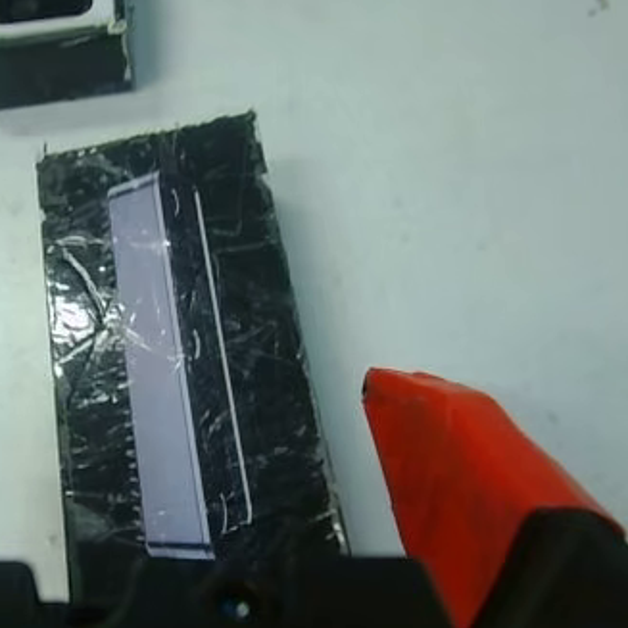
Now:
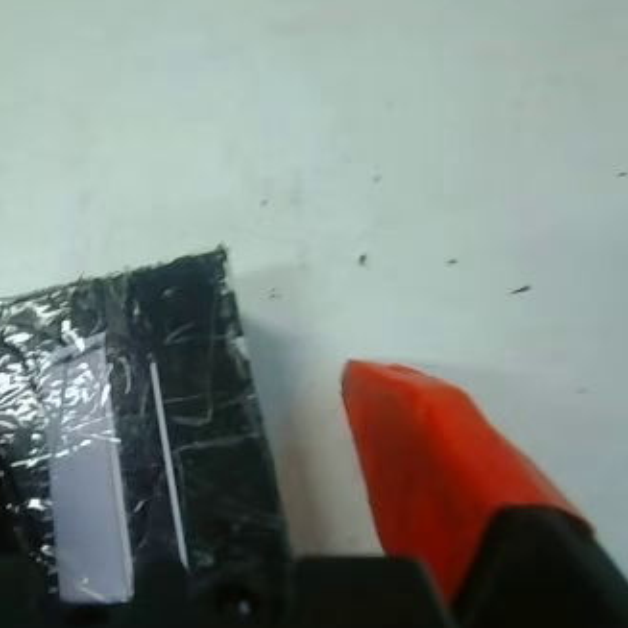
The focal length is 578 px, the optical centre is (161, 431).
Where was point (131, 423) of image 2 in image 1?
out of view
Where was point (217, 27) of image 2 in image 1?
out of view
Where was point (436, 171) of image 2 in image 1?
out of view
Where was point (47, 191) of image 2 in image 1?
out of view
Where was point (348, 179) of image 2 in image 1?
out of view
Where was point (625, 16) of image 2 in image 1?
out of view
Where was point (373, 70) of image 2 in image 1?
out of view
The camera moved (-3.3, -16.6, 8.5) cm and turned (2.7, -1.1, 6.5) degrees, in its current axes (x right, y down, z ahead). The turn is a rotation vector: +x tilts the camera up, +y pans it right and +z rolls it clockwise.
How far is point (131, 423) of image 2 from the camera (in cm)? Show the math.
Match in image 1: out of view, so can't triangulate
Estimated depth ≈ 10.2 cm
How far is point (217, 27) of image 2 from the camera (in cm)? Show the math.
Match in image 1: out of view, so can't triangulate
Estimated depth ≈ 15.8 cm
